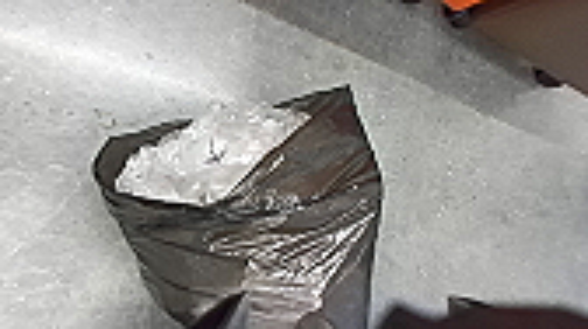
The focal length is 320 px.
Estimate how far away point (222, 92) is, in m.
0.505
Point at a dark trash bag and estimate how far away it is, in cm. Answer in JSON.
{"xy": [257, 260], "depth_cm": 29.5}
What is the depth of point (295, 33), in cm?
56.8
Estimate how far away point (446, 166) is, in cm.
78.5
